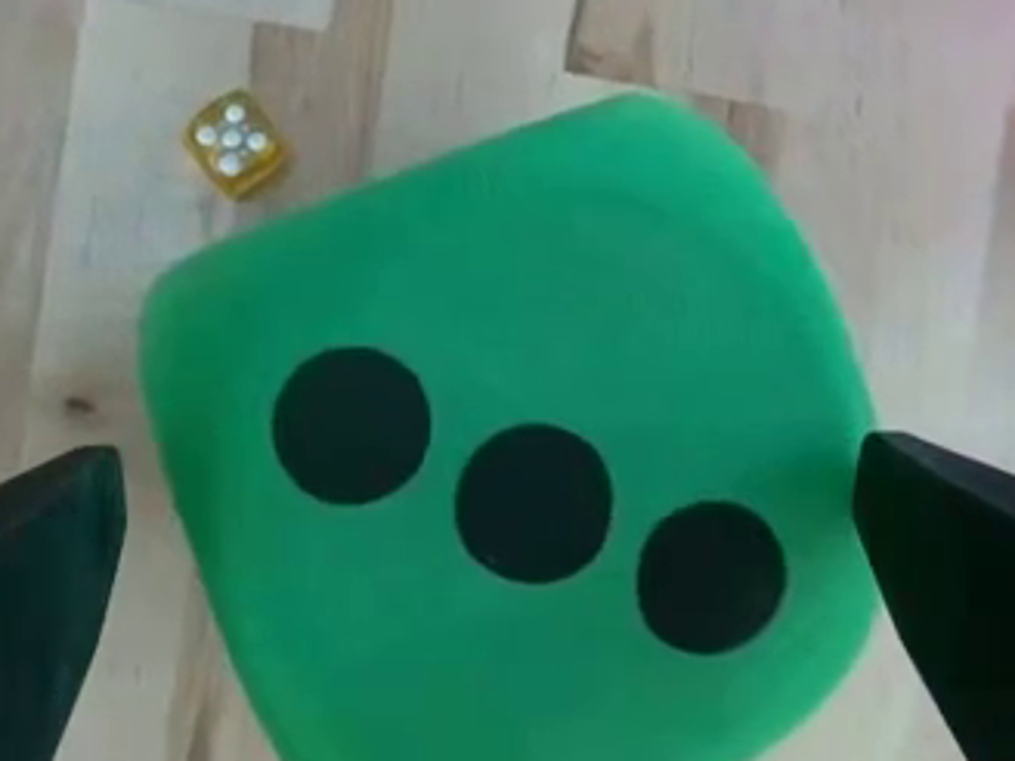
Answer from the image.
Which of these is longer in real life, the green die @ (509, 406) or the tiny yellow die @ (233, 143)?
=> the green die
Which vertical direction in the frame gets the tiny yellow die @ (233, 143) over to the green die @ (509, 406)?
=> down
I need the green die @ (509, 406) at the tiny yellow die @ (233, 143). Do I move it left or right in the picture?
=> left
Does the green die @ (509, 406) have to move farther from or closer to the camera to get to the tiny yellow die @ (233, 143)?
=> farther
